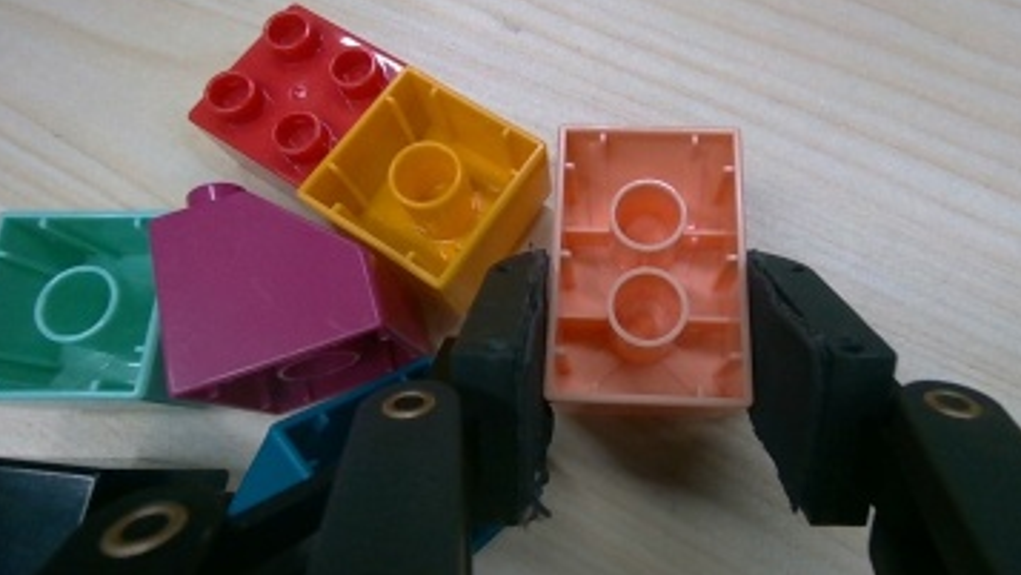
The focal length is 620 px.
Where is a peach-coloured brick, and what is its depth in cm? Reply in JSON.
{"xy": [647, 287], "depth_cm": 8.9}
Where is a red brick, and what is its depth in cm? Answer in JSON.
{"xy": [287, 81], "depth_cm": 11.9}
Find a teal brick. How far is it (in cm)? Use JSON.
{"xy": [130, 338], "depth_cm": 10.6}
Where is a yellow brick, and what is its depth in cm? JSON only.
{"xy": [424, 187], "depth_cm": 11.5}
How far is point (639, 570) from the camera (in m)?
0.109
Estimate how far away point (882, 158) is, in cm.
13.5
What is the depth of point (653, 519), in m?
0.112
